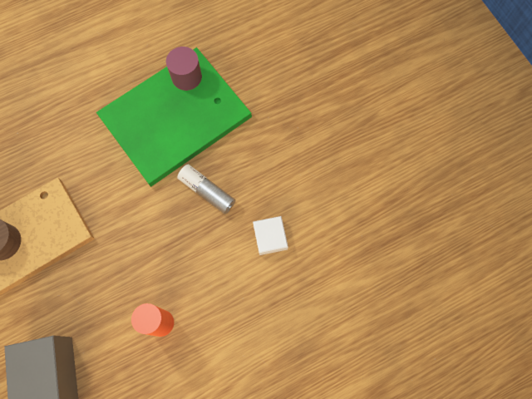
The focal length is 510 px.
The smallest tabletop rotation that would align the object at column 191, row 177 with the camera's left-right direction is 38°.
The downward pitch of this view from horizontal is 73°.
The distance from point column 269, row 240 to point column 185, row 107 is 19.2 cm.
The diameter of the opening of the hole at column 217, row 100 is 0.9 cm.
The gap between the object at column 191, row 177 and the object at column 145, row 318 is 12.3 cm.
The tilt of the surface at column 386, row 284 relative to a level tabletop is 0°.
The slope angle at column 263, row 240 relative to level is 1°.
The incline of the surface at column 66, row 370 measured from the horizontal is 90°.
